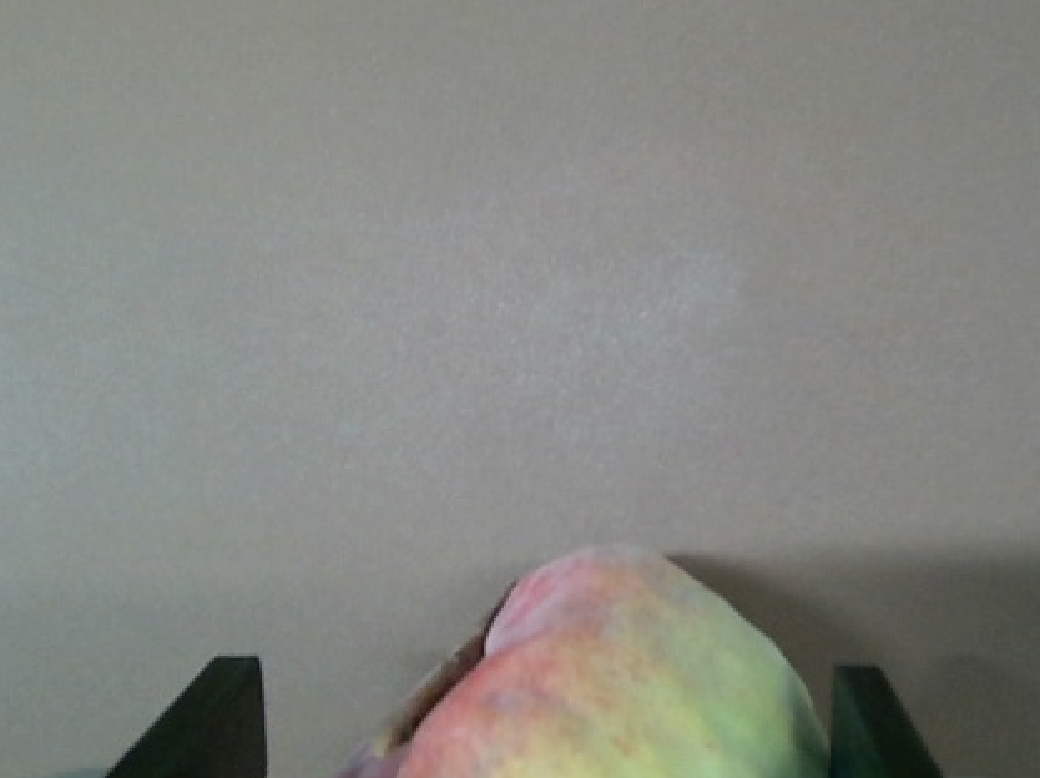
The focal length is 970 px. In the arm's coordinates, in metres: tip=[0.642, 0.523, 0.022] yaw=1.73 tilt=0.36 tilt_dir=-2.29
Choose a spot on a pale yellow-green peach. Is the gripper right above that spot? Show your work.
Pale yellow-green peach: at (592, 754)
Spot straight below the gripper: (556, 684)
Error right in the picture: about 0.017 m
Error up in the picture: about -0.001 m
Picture right, in the arm's axes = (cos(yaw), sin(yaw)) = (cos(1.73), sin(1.73)) = (-0.159, 0.987)
Picture up, in the arm's axes = (-sin(yaw), cos(yaw)) = (-0.987, -0.159)
Move = error right * picture right + error up * picture up = 0.017 * (-0.159, 0.987) + (-0.001) * (-0.987, -0.159) = (-0.002, 0.017) m
Target = tip + move = (0.642, 0.523) + (-0.002, 0.017) = (0.640, 0.540) m
Length of the move = sqrt((-0.002)^2 + 0.017^2) = 0.017 m
Lined up (within 0.02 m)? 0.017 < 0.02, so yes
